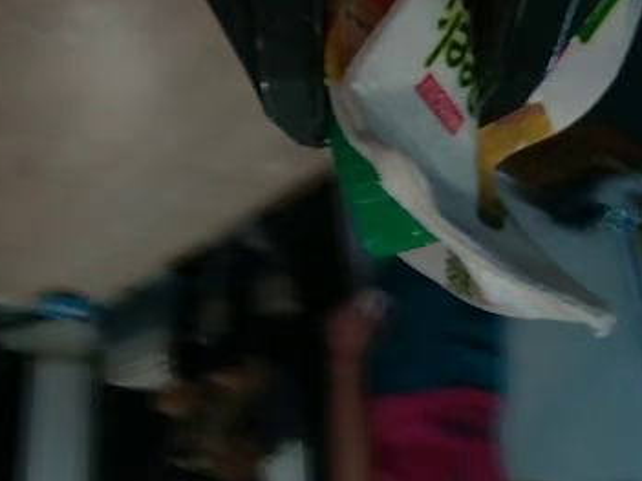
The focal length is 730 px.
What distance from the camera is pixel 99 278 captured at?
35.52 inches

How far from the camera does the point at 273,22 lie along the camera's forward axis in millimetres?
72

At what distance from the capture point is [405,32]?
3.02 inches

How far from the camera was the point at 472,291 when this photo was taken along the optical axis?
3.64 inches

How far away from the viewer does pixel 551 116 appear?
0.099 meters

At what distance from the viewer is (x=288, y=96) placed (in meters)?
0.079

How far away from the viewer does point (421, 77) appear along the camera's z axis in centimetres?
7.9

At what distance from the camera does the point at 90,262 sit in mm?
852

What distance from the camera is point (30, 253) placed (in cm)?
81.6
